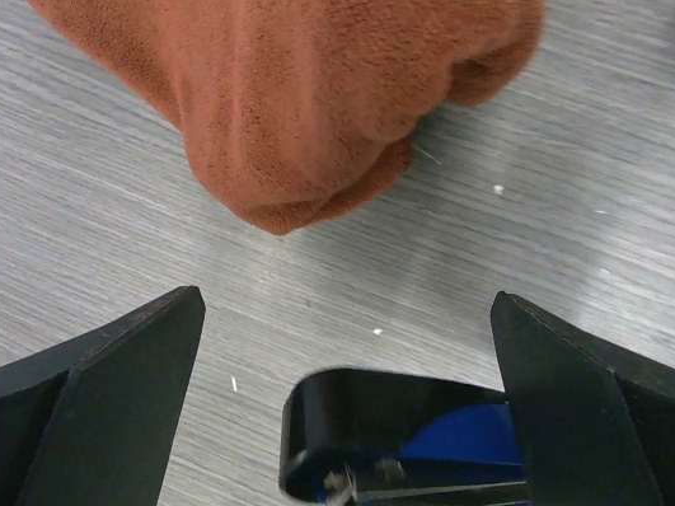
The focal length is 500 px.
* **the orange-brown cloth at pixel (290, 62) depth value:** 11 centimetres.
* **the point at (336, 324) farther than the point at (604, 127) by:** 4 centimetres.
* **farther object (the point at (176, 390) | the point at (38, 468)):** The point at (176, 390).
